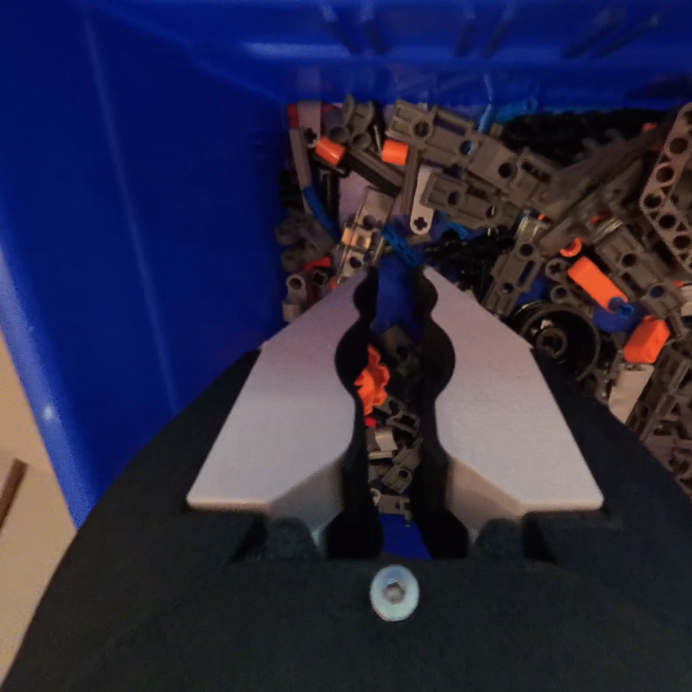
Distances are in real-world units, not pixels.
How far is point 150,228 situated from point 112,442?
0.045m

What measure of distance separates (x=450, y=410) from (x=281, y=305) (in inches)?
3.58

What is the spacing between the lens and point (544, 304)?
139 mm

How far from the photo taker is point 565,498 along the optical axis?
0.202 feet

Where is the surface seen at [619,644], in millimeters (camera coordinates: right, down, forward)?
(31, 33, 44)

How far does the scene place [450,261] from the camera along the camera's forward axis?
141mm

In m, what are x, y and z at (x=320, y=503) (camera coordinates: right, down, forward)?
(-0.003, 0.026, 0.072)

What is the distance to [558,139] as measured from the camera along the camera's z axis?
11.0 centimetres

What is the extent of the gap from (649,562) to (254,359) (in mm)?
80

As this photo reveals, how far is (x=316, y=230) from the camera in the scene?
0.143 m

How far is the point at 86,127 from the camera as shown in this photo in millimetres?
74

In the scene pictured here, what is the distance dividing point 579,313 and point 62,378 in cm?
14.0

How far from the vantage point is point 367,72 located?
95 mm

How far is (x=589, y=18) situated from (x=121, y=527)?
0.111 meters

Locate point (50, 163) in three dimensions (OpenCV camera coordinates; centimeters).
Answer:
(-4.7, -3.0, 7.0)

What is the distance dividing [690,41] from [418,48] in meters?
0.052

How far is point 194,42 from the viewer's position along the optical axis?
8.6cm

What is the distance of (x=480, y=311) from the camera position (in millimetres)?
104
